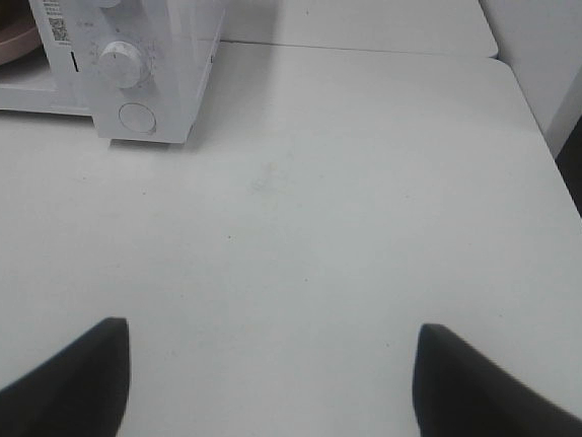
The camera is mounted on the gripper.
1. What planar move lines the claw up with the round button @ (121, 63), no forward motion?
Adjust 5.0 inches left and 1.8 inches up.
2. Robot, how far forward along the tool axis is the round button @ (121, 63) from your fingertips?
Roughly 14.1 inches.
